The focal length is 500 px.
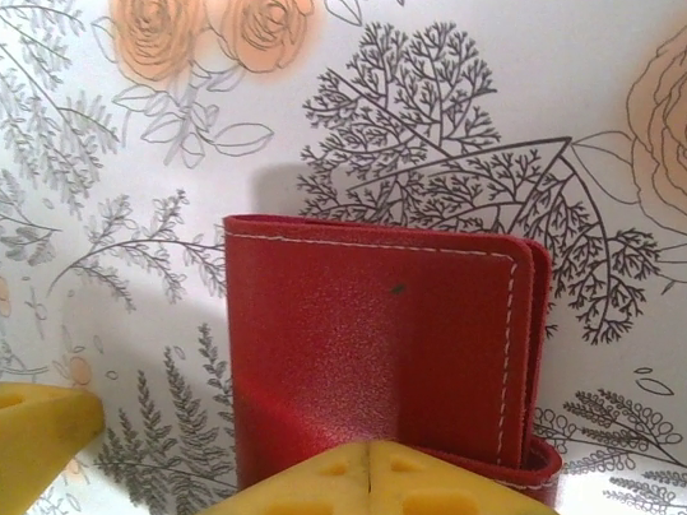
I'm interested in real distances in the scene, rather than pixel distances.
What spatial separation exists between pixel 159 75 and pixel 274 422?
0.10m

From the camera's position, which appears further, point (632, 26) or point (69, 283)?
point (69, 283)

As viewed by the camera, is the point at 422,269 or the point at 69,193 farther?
the point at 69,193

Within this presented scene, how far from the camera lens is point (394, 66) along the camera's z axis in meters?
0.11

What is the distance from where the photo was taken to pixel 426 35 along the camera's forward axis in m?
0.11

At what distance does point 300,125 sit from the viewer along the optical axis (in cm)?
12.5

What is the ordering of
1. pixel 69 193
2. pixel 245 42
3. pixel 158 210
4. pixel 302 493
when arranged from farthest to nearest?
pixel 69 193, pixel 158 210, pixel 245 42, pixel 302 493

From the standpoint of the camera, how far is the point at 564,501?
3.99 inches

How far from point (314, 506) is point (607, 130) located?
82 mm

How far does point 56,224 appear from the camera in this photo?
186 mm

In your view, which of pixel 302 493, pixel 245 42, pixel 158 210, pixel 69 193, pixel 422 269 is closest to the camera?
pixel 302 493

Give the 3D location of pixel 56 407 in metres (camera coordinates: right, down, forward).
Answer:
(-0.100, 0.052, 0.174)

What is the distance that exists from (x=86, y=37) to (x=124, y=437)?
13.7 centimetres

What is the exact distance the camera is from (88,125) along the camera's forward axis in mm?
169

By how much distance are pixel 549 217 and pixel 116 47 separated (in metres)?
0.14

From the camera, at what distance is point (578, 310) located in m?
0.10

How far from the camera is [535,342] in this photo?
3.67 inches

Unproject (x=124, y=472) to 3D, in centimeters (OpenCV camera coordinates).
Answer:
(-8.1, 8.0, 18.4)

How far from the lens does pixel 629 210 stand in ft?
0.29

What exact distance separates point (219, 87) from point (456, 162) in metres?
0.07

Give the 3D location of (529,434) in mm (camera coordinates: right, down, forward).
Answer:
(38, 36, 97)

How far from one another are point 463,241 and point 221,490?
12.0 centimetres

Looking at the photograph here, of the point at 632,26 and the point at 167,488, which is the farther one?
the point at 167,488
